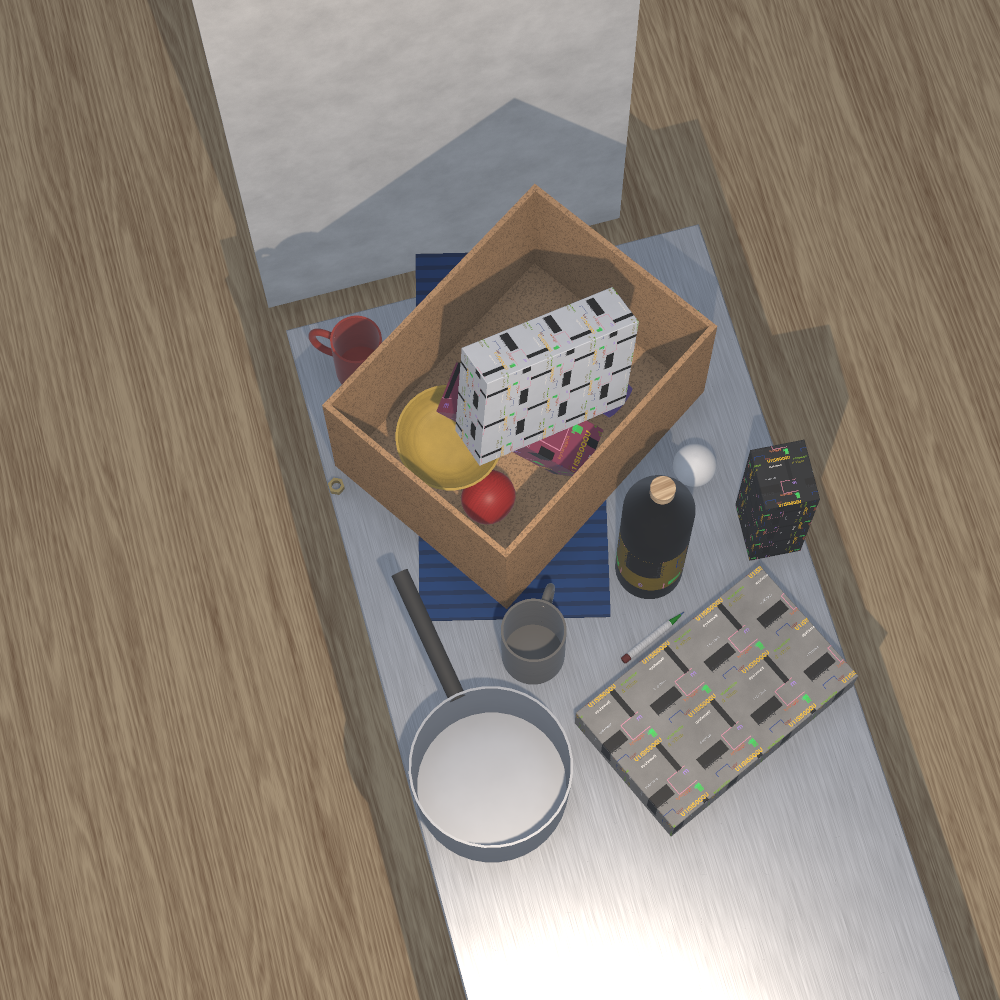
Q1. What's the distance from my viewpoint to the box at (545,375)? I need it in m. Return JSON.
A1. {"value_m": 2.8}

Q2. Camera distance of the mug at (348,343)? I need it in m. Return JSON.
A2. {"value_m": 3.1}

Q3. What is the true 3D distance from the box at (545,375) to the bottle at (654,536)? I need it in m. Return JSON.
A3. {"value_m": 0.2}

Q4. Please determine how far apart the point at (535,259) and the mug at (348,343) are. I need it in m. Return JSON.
A4. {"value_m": 0.3}

Q5. Please compute the straight-line distance between the point at (729,787) and the point at (473,282). I need it in m. Return JSON.
A5. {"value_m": 0.7}

Q6. The point at (116,945) nearer to the lens than the bottle at (654,536)? Return JSON.
A6. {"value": false}

Q7. Compute the depth of the point at (729,787) in camera coordinates. I need it in m. Return JSON.
A7. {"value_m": 2.9}

Q8. Is the distance from the camera to the point at (528,131) greater than the distance to the point at (600,707)? Return JSON.
A8. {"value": true}

